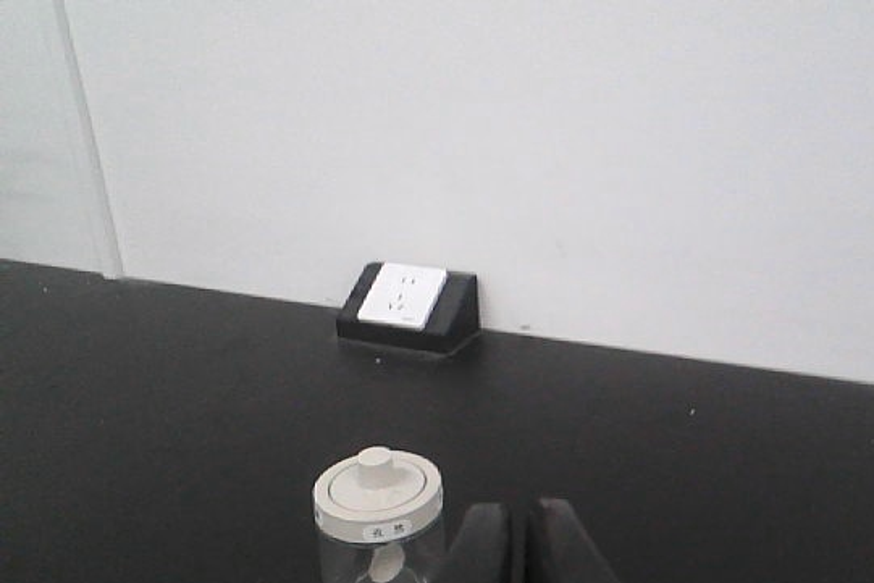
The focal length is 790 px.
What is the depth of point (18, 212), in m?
1.18
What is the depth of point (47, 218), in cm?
116.8
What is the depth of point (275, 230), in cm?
102.3
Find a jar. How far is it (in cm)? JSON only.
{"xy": [375, 499], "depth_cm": 48.5}
